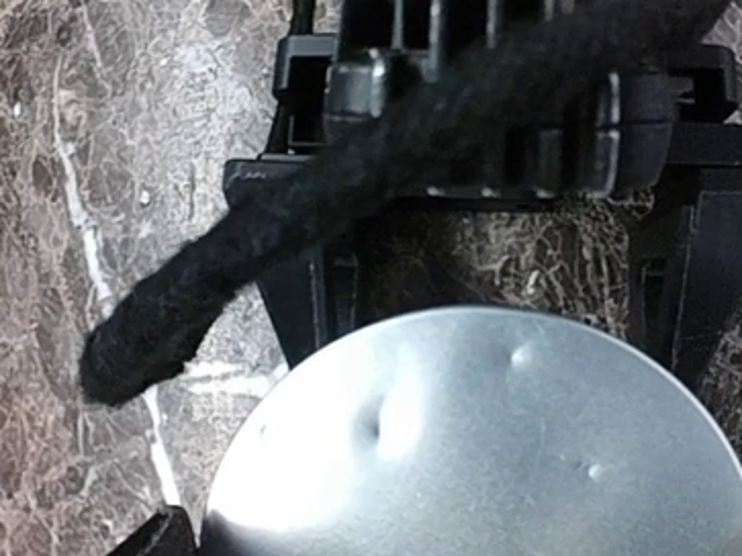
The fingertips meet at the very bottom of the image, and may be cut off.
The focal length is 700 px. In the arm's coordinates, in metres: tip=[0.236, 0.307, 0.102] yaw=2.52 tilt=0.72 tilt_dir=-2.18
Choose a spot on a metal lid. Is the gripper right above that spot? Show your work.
Metal lid: pixel (477, 491)
Where the gripper would land: (475, 550)
Offset right in the picture ≈ 0.000 m
Offset up in the picture ≈ 0.010 m
Picture right, in the arm's axes = (cos(yaw), sin(yaw)) = (cos(2.52), sin(2.52)) = (-0.813, 0.582)
Picture up, in the arm's axes = (-sin(yaw), cos(yaw)) = (-0.582, -0.813)
Move = offset right · picture right + offset up · picture up = 0.000 · (-0.813, 0.582) + 0.010 · (-0.582, -0.813) = (-0.006, -0.008) m
Goal = tip + move = (0.236, 0.307) + (-0.006, -0.008) = (0.230, 0.299) m
Length of the move = √((-0.006)² + (-0.008)²) = 0.010 m
Lined up (within 0.02 m)? 0.010 < 0.02, so yes
